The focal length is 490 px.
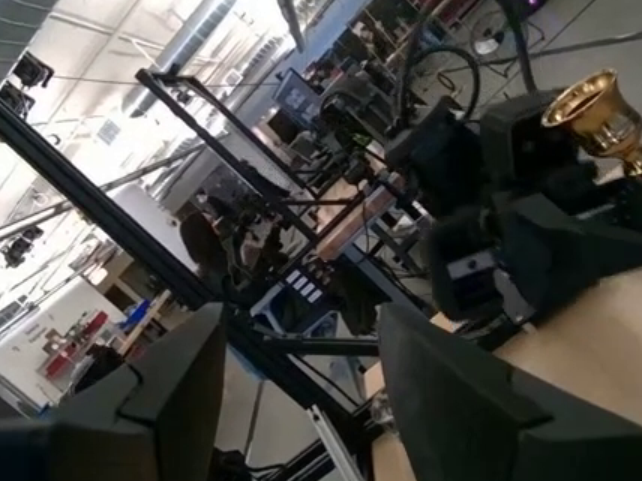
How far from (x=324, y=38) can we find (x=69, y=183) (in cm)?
473.7

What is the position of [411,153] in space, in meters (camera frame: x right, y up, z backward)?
(0.066, 0.065, -0.373)

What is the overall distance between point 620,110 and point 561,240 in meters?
0.069

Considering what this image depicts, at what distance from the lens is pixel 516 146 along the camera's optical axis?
31.5cm

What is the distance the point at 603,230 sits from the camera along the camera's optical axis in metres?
0.266

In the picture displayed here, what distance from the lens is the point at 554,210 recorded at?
0.285m

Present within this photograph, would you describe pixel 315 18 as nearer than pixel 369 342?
No

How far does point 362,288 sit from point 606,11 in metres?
3.514

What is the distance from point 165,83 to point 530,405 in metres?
2.314

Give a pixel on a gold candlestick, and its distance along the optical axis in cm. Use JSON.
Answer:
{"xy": [602, 114], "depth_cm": 24.0}

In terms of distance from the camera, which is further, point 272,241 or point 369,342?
point 272,241

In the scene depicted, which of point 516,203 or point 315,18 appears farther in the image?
point 315,18

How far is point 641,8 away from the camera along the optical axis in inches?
146.67

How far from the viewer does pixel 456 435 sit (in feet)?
0.251

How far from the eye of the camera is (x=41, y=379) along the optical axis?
4.350 meters

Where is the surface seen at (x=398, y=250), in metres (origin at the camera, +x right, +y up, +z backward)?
(0.476, -0.067, -3.167)

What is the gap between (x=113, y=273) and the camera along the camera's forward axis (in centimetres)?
493.5

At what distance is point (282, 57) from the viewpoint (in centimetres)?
494.3
